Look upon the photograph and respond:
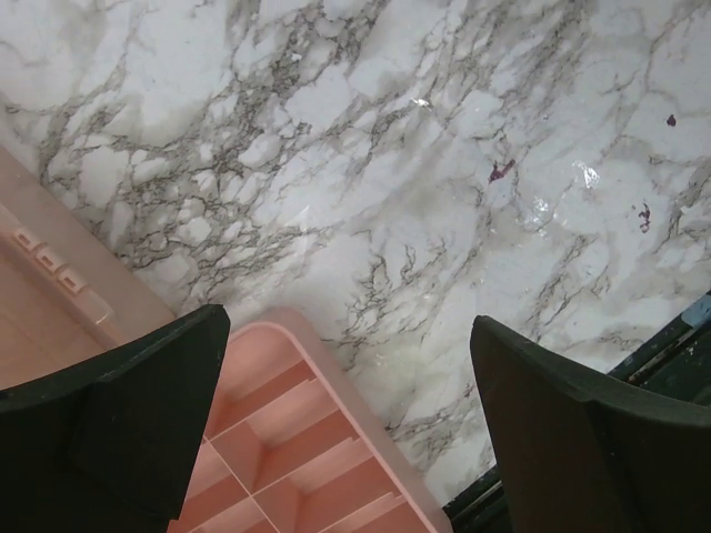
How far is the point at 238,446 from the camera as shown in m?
0.381

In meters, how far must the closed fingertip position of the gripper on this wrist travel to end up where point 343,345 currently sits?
0.263

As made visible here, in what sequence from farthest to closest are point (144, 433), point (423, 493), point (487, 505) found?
point (487, 505)
point (423, 493)
point (144, 433)

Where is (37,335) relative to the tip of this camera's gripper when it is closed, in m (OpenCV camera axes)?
(-0.184, 0.019, 0.106)

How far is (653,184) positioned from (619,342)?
143 mm

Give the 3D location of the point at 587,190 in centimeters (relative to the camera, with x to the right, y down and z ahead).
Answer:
(19.8, -7.0, 37.4)

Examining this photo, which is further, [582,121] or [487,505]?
[487,505]

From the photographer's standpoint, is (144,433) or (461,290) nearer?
(144,433)

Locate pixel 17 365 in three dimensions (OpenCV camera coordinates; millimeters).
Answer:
(-187, 51, 235)

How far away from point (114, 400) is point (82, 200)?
1.244ft

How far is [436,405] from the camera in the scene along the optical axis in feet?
1.358

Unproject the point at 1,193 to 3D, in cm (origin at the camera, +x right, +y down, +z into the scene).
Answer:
(-26.2, -5.7, 31.6)

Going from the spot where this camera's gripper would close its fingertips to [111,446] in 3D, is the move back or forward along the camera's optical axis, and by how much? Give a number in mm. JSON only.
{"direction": "back", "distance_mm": 65}

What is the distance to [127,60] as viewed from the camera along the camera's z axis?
0.370 metres

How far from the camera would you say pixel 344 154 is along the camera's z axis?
37.7cm

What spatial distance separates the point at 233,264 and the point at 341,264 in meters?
0.099

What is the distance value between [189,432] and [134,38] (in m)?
0.375

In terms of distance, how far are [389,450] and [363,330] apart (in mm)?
106

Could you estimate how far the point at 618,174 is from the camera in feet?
1.217

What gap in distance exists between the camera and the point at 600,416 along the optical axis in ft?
0.224

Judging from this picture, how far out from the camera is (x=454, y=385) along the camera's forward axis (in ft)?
1.344

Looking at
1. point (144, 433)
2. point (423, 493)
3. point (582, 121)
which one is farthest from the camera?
point (423, 493)

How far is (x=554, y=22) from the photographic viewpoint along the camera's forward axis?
13.86 inches

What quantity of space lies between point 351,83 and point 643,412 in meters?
0.354

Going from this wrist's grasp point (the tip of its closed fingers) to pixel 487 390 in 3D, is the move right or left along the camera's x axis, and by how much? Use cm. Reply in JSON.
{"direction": "right", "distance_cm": 4.5}

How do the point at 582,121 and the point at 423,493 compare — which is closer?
the point at 582,121

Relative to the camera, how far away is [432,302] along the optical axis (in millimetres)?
396
